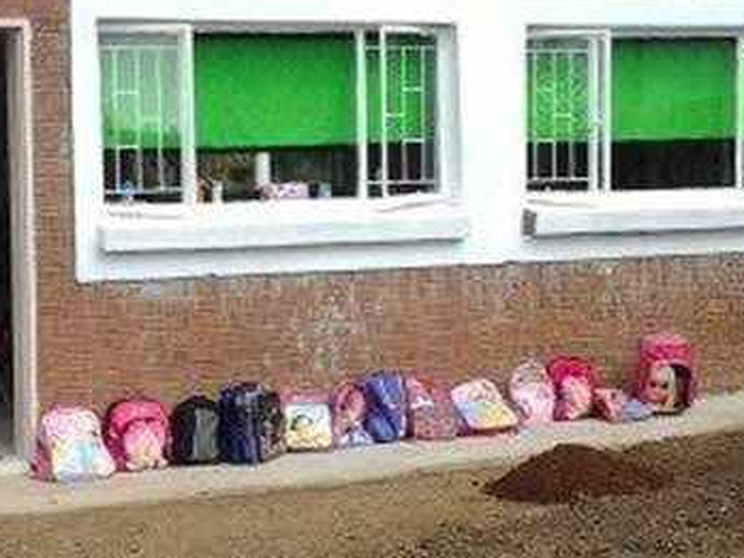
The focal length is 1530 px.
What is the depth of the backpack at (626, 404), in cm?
970.7
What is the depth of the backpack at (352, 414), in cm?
917.2
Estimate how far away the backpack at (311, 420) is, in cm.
901.6
